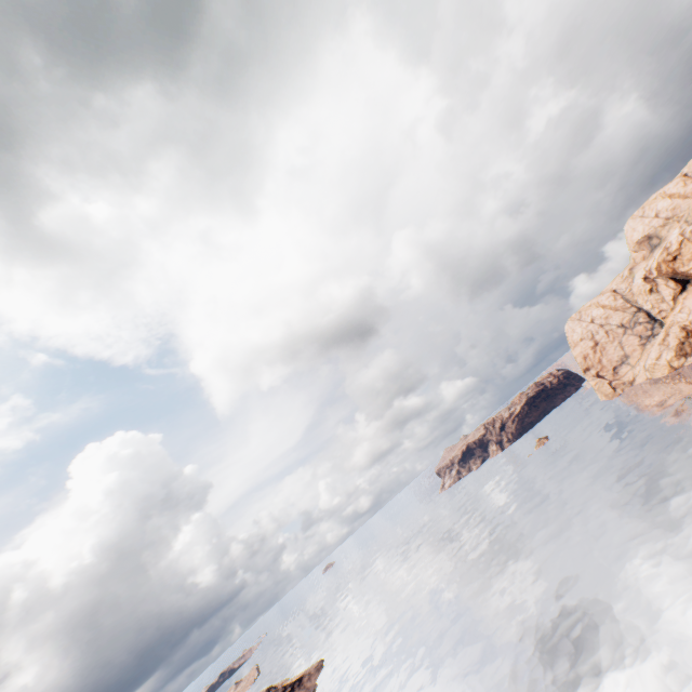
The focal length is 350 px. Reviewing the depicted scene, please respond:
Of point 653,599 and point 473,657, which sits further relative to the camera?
point 473,657

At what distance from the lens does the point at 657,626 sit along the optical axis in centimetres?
3556

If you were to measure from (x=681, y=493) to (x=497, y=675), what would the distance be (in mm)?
36418

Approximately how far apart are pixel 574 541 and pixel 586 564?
8394 mm

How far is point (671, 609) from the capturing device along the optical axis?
36.1 m

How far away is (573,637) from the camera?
42.4m

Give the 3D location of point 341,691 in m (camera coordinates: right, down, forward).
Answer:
(-1.09, 77.38, 77.50)

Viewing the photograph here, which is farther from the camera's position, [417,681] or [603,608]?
[417,681]

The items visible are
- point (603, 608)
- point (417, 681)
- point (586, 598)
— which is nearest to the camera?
point (603, 608)

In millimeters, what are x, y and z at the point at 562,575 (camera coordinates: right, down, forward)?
(33913, 35942, 54125)

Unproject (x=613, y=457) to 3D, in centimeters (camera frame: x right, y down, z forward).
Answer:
(5893, 2464, 7619)

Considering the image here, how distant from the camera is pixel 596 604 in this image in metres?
44.1

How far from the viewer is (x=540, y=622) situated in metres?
49.0

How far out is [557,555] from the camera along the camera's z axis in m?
60.1

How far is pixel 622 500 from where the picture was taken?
59844 millimetres

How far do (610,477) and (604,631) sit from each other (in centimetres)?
3859

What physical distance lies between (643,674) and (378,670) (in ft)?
191

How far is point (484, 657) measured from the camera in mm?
51250

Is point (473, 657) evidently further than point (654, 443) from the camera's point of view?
No

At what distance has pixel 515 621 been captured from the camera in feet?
175

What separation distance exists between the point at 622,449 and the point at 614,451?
2.22 m

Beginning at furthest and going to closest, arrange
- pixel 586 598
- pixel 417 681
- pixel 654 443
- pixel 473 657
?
1. pixel 654 443
2. pixel 417 681
3. pixel 473 657
4. pixel 586 598

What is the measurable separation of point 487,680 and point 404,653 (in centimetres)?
3004
